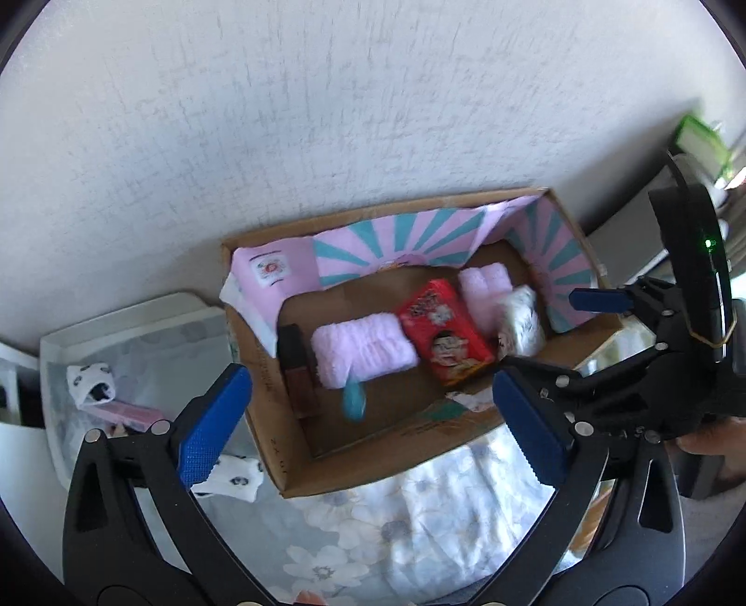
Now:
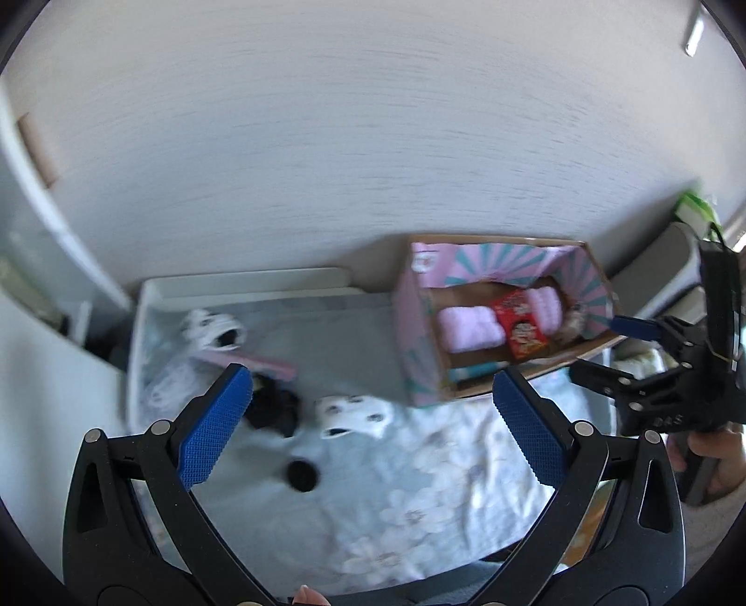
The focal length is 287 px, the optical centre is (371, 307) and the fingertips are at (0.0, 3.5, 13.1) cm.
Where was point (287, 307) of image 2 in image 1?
[150, 344]
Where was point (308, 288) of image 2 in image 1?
[167, 317]
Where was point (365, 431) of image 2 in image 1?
[232, 494]
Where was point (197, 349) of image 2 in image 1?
[80, 408]
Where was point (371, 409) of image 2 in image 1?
[233, 471]
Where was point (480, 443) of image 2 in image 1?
[396, 496]
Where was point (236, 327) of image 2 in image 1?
[101, 381]
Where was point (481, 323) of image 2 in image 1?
[377, 342]
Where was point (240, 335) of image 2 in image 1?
[109, 387]
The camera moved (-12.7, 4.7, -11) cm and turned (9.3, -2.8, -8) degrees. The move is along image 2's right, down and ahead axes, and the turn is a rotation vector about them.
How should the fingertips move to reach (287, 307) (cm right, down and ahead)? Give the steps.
Same point in image 1: (150, 344)
Lens distortion: too large to triangulate
Depth ≈ 35.7 cm
Right of the camera ≈ -10.8 cm
Down from the camera ≈ 0.0 cm
From the fingertips = (right, down, depth) − fingertips = (-10.8, 0.0, 35.7) − (0.0, 3.5, 13.1) = (-10.8, -3.5, 22.6) cm
Between the fingers? no
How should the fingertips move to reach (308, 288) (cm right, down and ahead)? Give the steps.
Same point in image 1: (167, 317)
Lens distortion: too large to triangulate
Depth ≈ 36.3 cm
Right of the camera ≈ -8.2 cm
Down from the camera ≈ -2.4 cm
From the fingertips = (right, down, depth) − fingertips = (-8.2, -2.4, 36.3) − (0.0, 3.5, 13.1) = (-8.2, -5.9, 23.2) cm
Between the fingers? no
